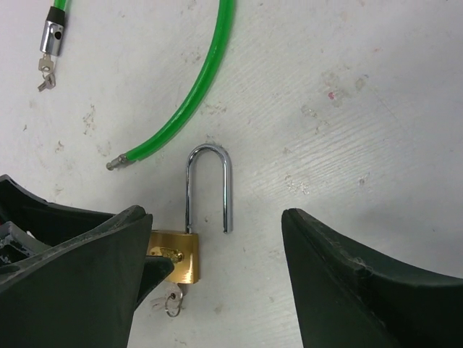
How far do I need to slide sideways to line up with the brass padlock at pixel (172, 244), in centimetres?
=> left by 4.2 cm
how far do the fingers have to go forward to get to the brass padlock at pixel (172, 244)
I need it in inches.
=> 2.2 in
